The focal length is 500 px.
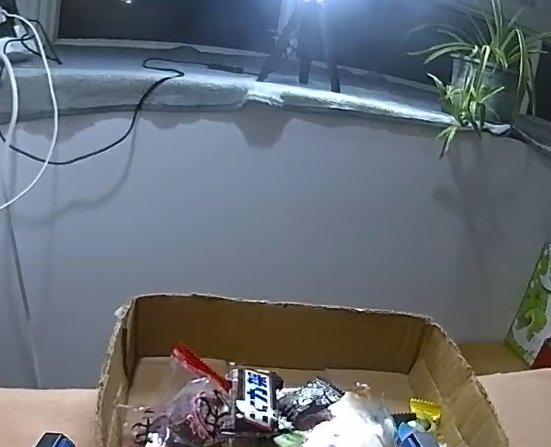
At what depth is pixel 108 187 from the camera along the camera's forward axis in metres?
0.70

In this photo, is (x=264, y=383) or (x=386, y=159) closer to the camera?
(x=264, y=383)

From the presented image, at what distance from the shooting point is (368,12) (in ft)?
4.78

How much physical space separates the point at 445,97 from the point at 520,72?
162mm

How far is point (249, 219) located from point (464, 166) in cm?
38.5

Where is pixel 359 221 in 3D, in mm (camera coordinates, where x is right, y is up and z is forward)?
(138, 6, 817)

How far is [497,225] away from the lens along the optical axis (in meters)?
0.89

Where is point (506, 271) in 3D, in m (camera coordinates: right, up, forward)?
(0.473, -0.083, 0.945)

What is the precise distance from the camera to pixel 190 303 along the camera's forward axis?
38.3 centimetres

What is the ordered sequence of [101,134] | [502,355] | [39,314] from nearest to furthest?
[101,134], [39,314], [502,355]

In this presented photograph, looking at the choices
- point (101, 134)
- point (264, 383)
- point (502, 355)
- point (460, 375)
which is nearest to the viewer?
point (264, 383)

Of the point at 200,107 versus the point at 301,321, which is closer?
the point at 301,321

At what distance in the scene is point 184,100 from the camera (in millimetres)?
679

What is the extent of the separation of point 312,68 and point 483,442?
645 mm

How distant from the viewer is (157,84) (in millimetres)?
662

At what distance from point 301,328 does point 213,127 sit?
39.3cm

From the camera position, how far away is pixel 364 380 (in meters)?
0.41

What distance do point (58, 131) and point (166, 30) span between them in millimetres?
846

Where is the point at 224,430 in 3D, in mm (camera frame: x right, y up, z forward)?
(-28, -116, 265)

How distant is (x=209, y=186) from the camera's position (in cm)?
73.8

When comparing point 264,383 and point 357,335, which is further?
point 357,335

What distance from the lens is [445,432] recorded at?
1.154ft

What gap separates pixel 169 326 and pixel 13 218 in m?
0.43
